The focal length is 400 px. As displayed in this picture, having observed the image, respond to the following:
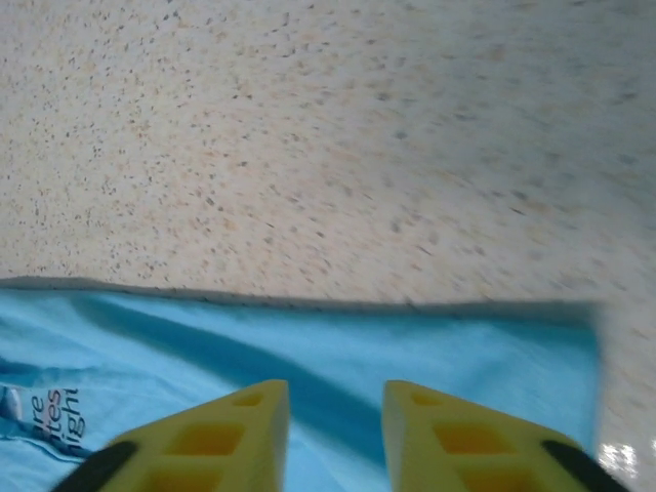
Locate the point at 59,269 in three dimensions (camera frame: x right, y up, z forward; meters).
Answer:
(-0.181, -0.013, 0.267)

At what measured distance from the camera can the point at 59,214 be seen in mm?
260

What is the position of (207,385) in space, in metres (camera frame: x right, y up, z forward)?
(-0.063, -0.070, 0.205)

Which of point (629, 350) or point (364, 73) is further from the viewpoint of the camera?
point (364, 73)

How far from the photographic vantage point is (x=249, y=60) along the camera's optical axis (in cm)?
18.6

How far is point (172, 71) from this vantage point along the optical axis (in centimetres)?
20.7

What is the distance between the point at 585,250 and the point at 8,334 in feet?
1.19

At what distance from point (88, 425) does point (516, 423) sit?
0.954 feet

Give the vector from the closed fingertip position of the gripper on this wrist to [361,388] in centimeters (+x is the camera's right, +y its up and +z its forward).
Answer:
(1.3, -2.6, 8.3)

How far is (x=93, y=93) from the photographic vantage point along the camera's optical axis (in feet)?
0.77

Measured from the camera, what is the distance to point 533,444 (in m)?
0.06

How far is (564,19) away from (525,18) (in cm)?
1.2

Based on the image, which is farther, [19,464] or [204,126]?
[19,464]

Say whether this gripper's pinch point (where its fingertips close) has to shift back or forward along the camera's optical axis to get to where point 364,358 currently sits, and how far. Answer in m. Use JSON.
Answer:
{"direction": "forward", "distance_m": 0.081}

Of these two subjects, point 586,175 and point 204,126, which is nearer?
point 586,175

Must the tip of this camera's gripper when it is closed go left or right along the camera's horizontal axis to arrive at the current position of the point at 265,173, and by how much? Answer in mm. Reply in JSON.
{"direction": "left", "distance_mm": 31}

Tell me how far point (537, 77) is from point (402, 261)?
0.268 feet

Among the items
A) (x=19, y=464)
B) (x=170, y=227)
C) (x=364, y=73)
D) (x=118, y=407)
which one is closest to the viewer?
(x=364, y=73)

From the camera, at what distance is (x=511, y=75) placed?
14.0cm

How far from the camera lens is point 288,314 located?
0.19m

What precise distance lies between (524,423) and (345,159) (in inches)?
4.96

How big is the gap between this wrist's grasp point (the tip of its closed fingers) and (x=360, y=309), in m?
0.08

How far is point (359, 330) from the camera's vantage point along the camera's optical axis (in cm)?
17.5

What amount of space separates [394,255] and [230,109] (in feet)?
0.35

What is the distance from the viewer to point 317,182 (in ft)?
0.58

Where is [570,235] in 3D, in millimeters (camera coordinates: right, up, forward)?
(83, 5, 138)

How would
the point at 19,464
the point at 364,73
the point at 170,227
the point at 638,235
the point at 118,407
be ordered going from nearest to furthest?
1. the point at 638,235
2. the point at 364,73
3. the point at 170,227
4. the point at 118,407
5. the point at 19,464
